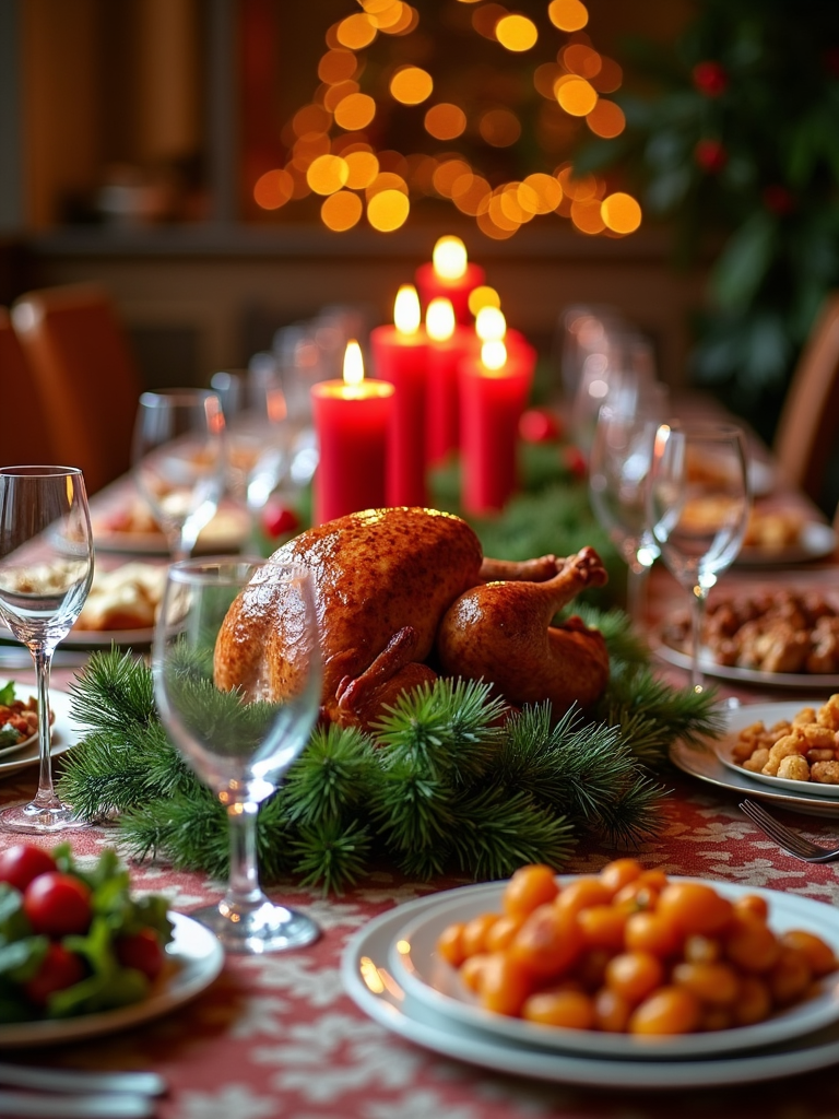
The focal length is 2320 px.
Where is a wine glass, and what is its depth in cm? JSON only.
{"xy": [239, 721], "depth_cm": 135.8}
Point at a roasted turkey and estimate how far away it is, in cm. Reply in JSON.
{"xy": [418, 619], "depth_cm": 162.7}
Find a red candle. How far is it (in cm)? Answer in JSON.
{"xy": [409, 399], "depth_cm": 265.3}
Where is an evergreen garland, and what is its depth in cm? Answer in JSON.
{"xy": [394, 777], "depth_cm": 151.6}
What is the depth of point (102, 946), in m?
1.276
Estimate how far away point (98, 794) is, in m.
1.606
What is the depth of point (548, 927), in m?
1.252
